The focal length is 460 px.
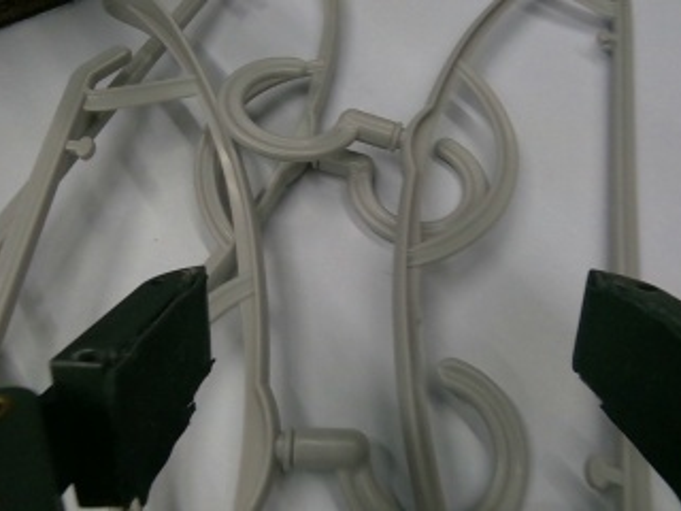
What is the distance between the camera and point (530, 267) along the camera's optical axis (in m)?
0.196

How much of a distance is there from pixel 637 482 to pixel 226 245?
0.173 metres

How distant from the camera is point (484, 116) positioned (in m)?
0.240

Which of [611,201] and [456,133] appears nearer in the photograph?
[611,201]

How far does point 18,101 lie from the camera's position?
0.839 ft

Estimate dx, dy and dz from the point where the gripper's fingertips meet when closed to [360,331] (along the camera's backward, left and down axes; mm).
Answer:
(-72, 2, 24)

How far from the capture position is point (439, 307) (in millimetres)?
188

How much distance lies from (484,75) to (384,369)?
176mm

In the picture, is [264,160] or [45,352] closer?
[45,352]

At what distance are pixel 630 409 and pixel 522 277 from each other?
11.7 cm

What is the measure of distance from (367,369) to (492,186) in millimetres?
105

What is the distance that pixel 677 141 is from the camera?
8.97 inches

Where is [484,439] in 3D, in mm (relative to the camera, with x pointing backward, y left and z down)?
(-162, -51, 65)

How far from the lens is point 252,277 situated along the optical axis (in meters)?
0.179

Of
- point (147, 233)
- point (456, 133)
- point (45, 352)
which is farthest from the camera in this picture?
point (456, 133)

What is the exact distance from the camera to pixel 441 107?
0.242 meters

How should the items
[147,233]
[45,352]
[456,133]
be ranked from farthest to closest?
[456,133]
[147,233]
[45,352]

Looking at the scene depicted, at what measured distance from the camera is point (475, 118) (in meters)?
0.239

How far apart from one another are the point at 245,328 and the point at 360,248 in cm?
6.2

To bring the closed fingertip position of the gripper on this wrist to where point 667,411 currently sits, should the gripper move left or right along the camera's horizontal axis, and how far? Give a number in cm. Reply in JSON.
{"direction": "right", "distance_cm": 4.1}

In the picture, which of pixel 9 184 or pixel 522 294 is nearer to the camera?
pixel 522 294

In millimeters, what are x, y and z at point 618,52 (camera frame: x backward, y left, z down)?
(-258, -157, -115)

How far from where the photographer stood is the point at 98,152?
0.235 meters

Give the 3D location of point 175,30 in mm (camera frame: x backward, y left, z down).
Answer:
(-217, 77, -105)

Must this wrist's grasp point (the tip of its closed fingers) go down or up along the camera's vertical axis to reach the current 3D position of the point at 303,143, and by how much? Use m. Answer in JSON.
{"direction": "up", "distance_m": 0.053}

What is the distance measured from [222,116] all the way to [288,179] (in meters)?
0.040

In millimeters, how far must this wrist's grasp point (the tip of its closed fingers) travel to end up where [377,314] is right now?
77
